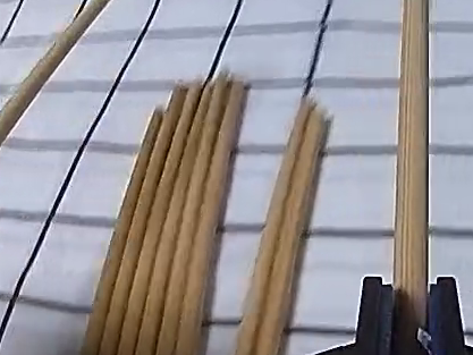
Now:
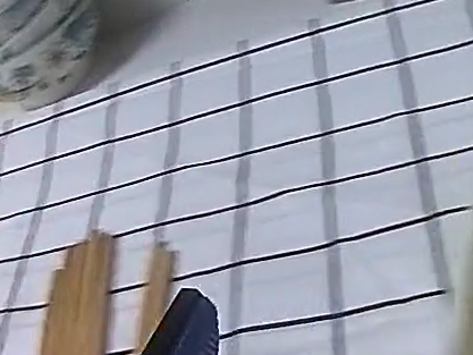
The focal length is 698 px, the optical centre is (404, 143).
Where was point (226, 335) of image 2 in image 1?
[394, 232]
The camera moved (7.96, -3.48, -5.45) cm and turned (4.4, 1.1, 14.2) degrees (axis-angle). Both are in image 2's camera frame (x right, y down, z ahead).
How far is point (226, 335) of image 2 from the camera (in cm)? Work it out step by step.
Same point in image 1: (394, 232)
Lens distortion: too large to triangulate
Estimated depth: about 29.0 cm
